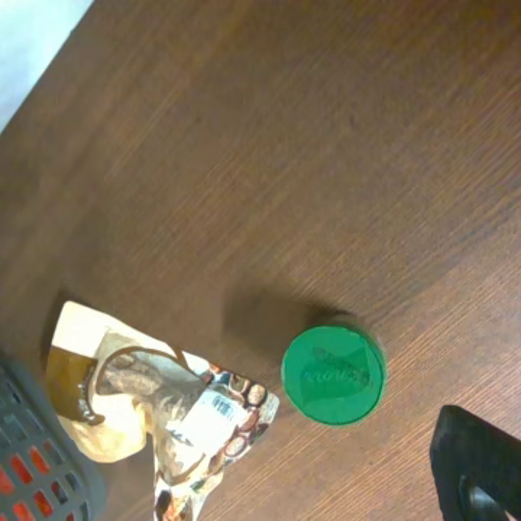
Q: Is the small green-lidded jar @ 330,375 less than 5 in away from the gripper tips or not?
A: No.
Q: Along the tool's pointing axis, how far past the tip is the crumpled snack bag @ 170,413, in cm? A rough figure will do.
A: In the gripper's forward direction, the gap from the tips to the crumpled snack bag @ 170,413 measures 23 cm.
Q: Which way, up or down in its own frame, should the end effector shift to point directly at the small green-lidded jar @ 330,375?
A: In gripper coordinates, pointing straight at the small green-lidded jar @ 330,375 requires the gripper to move down.
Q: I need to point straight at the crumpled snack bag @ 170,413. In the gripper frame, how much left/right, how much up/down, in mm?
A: Aligning the claw with the crumpled snack bag @ 170,413 in the gripper frame takes 21 mm left and 208 mm down.
